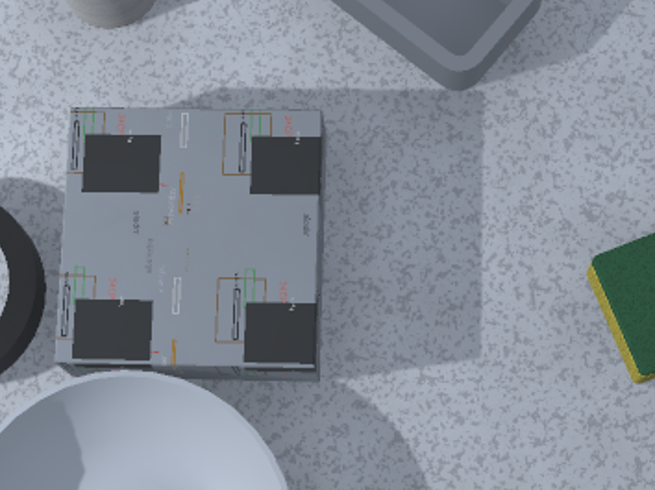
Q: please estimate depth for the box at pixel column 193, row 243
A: 33.4 inches.
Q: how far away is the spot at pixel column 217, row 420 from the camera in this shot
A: 33.4 inches.
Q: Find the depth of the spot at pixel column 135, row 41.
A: 36.4 inches.
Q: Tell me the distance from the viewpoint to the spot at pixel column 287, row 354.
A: 32.8 inches.
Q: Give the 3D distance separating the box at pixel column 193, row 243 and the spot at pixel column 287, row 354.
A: 2.8 inches.
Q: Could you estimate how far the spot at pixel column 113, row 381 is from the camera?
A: 33.3 inches.
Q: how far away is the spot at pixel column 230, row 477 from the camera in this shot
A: 33.7 inches.
